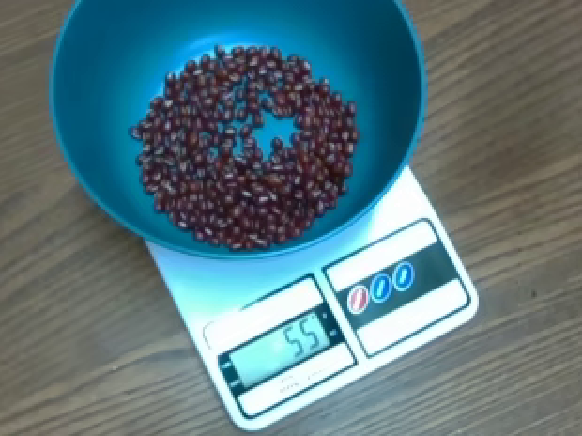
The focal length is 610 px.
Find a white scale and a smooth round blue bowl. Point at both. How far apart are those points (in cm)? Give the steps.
White scale: pixel (308, 316), depth ≈ 33.4 cm
Smooth round blue bowl: pixel (171, 4), depth ≈ 31.9 cm
Gap across the image ≈ 17.9 cm
Depth gap = 33.4 − 31.9 = 1.5 cm
Distance = √(gap across the image² + depth gap²) = √(17.9² + 1.5²) = 18.0 cm
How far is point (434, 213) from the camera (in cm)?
34.6
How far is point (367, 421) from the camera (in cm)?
34.1
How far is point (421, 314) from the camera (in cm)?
33.9
